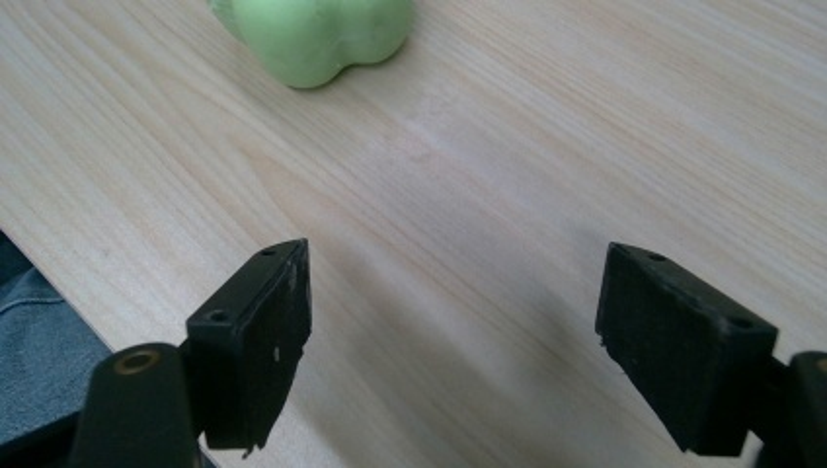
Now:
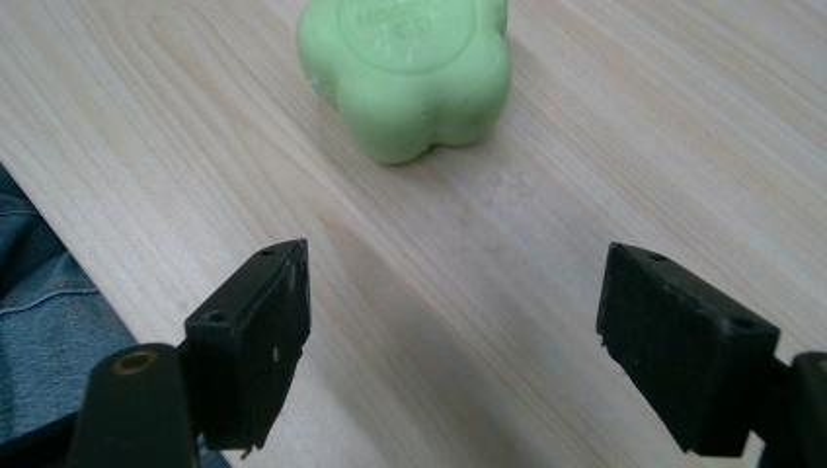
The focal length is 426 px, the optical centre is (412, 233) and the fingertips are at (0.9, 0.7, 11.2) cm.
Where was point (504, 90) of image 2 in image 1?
out of view
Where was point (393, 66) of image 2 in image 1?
out of view
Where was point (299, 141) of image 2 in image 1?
[216, 82]
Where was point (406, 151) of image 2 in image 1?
[313, 62]
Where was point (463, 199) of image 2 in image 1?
[385, 116]
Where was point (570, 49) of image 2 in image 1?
out of view
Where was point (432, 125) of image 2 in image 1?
[333, 32]
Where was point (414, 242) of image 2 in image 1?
[341, 163]
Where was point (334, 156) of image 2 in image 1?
[253, 92]
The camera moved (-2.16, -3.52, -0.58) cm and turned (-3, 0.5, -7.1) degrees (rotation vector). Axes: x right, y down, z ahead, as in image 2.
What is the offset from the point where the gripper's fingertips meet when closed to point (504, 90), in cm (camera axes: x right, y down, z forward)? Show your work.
Match in image 1: out of view, so can't triangulate
Estimated depth ≈ 11.8 cm
Right of the camera = (x - centre x) · depth / focal length = (504 - 412) · 11.8 / 426 = 2.5 cm
Down from the camera = (y - centre y) · depth / focal length = (90 - 233) · 11.8 / 426 = -4.0 cm
From the fingertips = (right, down, depth) - fingertips = (2.5, -4.0, 11.8) - (0.9, 0.7, 11.2) = (1.6, -4.7, 0.6) cm
Between the fingers? no
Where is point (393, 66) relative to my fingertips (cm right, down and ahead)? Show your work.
Match in image 1: out of view, so can't triangulate
Estimated depth ≈ 11.3 cm
Right of the camera = (x - centre x) · depth / focal length = (393 - 412) · 11.3 / 426 = -0.5 cm
Down from the camera = (y - centre y) · depth / focal length = (66 - 233) · 11.3 / 426 = -4.4 cm
From the fingertips = (right, down, depth) - fingertips = (-0.5, -4.4, 11.3) - (0.9, 0.7, 11.2) = (-1.4, -5.1, 0.1) cm
Between the fingers? no
